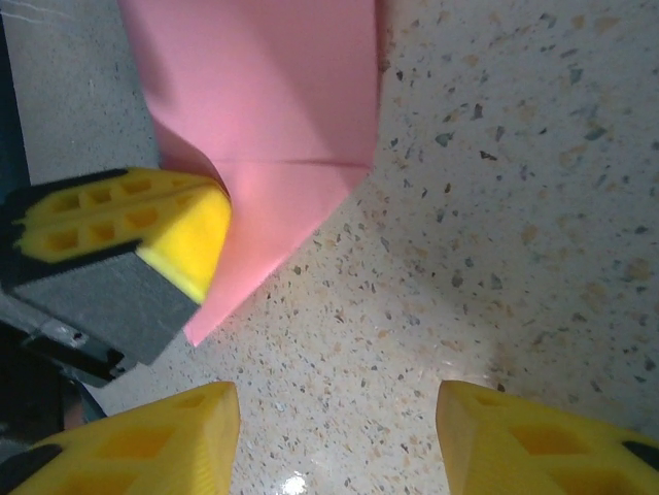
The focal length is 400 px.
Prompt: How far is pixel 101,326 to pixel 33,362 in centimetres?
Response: My estimate is 2.4 cm.

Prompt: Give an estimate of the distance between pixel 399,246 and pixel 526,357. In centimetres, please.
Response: approx 4.2 cm

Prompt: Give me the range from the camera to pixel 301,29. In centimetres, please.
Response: The camera is 11.6 cm from pixel 301,29.

